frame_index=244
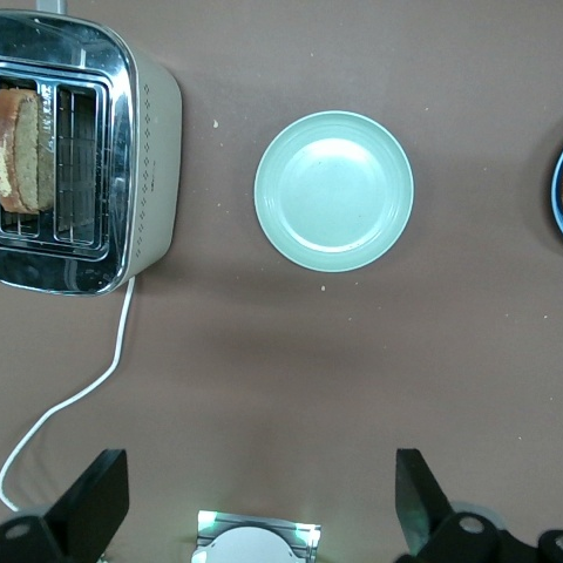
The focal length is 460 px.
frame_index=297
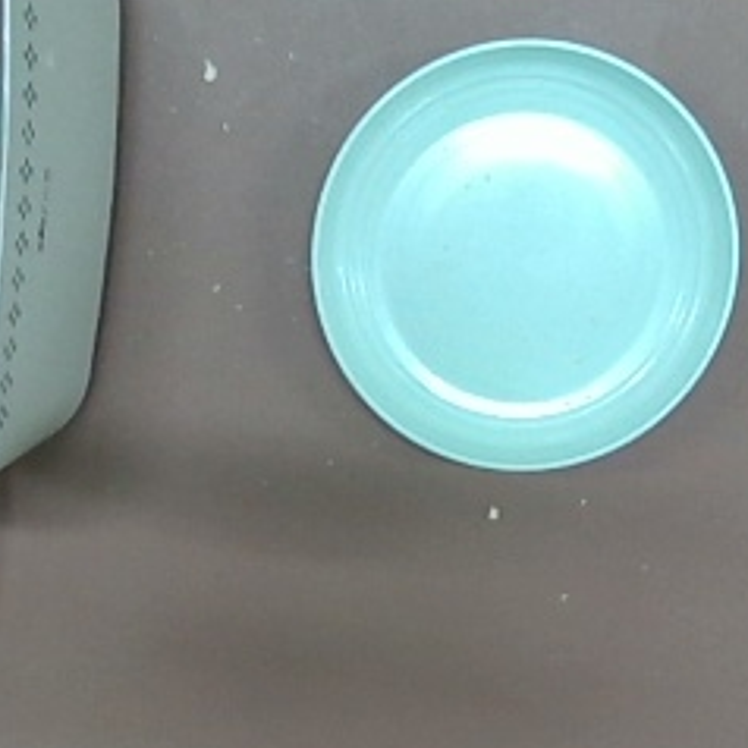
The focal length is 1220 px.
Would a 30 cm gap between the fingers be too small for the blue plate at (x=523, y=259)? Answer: no
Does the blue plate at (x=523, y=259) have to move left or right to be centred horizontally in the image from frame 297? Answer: left
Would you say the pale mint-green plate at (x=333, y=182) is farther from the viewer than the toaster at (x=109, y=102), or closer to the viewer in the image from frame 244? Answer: farther
